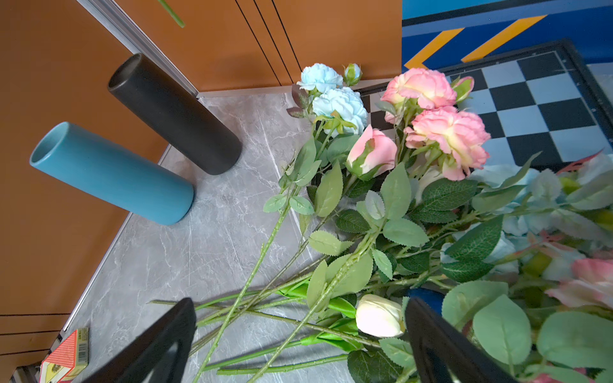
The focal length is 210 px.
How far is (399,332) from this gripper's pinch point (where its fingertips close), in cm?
15.3

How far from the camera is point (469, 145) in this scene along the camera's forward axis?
0.203 meters

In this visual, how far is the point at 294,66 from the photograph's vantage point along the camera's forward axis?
1.547 ft

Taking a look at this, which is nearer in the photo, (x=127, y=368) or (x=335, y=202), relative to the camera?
(x=127, y=368)

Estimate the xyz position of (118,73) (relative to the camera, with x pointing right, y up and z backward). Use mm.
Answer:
(-270, 157, -320)

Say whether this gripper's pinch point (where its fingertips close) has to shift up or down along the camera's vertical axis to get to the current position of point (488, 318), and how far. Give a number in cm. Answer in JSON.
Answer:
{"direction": "down", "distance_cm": 3.4}

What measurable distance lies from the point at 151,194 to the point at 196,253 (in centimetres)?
12.5

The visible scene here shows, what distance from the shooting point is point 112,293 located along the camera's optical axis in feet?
1.435

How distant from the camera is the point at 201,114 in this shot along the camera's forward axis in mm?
373

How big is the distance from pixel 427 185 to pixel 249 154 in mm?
330

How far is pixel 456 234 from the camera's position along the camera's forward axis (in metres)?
0.203

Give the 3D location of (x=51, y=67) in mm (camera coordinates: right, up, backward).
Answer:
(-511, 230, -442)

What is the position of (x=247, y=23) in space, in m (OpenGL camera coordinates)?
(-0.102, 0.298, -0.420)

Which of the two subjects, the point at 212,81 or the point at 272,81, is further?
the point at 212,81

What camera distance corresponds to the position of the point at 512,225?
20.3 centimetres

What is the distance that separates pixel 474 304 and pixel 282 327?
0.220 metres

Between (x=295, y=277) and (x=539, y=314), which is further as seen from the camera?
(x=295, y=277)

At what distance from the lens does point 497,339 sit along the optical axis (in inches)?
5.72

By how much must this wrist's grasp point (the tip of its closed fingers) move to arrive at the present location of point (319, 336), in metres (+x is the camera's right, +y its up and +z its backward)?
(0.023, -0.111, -0.153)

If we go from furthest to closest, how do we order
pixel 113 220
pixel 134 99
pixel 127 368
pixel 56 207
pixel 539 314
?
1. pixel 113 220
2. pixel 56 207
3. pixel 134 99
4. pixel 539 314
5. pixel 127 368

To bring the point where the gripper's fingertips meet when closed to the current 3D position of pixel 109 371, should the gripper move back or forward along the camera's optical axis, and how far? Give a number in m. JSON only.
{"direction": "back", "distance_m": 0.036}

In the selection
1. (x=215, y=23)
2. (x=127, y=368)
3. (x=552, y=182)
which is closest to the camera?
(x=127, y=368)

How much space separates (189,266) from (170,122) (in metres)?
0.235

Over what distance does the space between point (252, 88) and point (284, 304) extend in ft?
1.652

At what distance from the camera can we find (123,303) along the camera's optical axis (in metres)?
0.415

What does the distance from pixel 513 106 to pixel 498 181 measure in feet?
0.333

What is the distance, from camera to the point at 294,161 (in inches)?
11.04
